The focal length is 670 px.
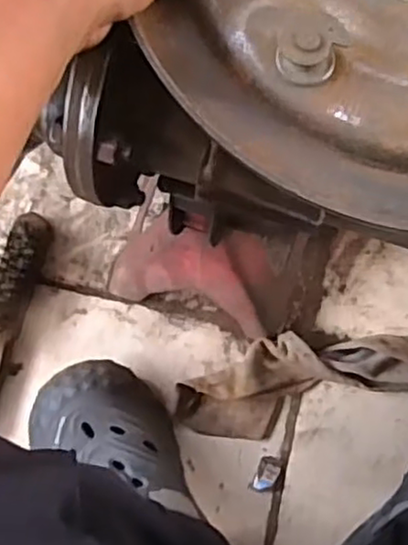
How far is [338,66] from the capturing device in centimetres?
28.8

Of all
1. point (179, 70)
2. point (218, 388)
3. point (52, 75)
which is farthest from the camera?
point (218, 388)

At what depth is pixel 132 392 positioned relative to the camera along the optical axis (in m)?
0.614

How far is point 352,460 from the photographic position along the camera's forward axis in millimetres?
625

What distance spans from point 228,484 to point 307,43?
0.464 meters

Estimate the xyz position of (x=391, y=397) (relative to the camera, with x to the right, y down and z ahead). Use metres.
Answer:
(0.184, 0.121, 0.626)

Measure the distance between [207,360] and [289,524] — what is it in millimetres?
173

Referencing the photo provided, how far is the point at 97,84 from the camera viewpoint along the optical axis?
0.321 m

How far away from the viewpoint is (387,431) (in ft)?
2.048

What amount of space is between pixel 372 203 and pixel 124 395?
14.80 inches

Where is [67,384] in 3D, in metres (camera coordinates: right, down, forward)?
(-0.112, 0.096, 0.599)

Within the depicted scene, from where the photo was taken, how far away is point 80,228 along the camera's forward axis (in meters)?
0.674

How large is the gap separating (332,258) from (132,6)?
41.0 cm

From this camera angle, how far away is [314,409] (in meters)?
0.637

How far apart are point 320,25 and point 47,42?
0.355 ft

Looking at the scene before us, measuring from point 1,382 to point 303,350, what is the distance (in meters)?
0.277

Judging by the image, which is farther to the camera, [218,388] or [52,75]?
[218,388]

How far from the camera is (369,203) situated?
28.7 centimetres

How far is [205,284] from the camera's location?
22.76 inches

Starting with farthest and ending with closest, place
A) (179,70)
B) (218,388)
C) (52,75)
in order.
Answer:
(218,388) → (179,70) → (52,75)

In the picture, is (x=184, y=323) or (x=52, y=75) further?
(x=184, y=323)

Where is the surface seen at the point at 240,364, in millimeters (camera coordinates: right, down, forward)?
(37, 87, 634)
